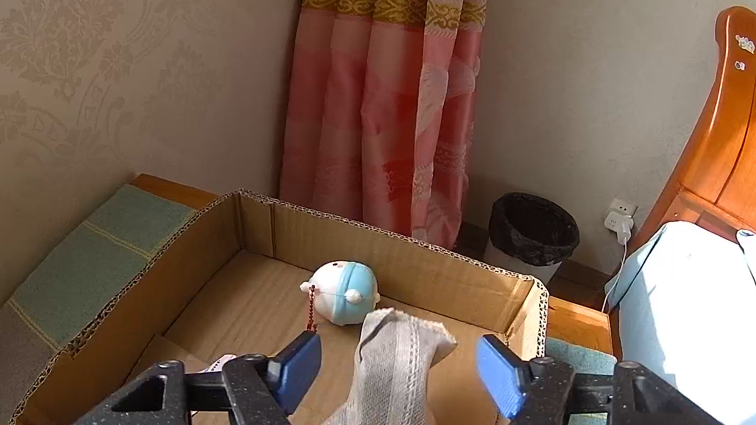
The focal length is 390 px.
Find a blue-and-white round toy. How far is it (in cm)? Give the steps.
Position in the image: (342, 290)
Edges: (320, 314), (369, 267)
Size in the image = √((369 − 320)² + (314 − 267)²) = 68 px
True size ≈ 4.7 cm
Distance from the camera = focal length × true size ÷ size in the image = 390 × 4.7 ÷ 68 = 27.0 cm
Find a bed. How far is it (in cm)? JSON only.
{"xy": [702, 320], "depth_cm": 57.6}
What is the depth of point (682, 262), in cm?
71.0
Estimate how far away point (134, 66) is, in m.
0.330
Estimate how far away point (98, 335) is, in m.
0.177
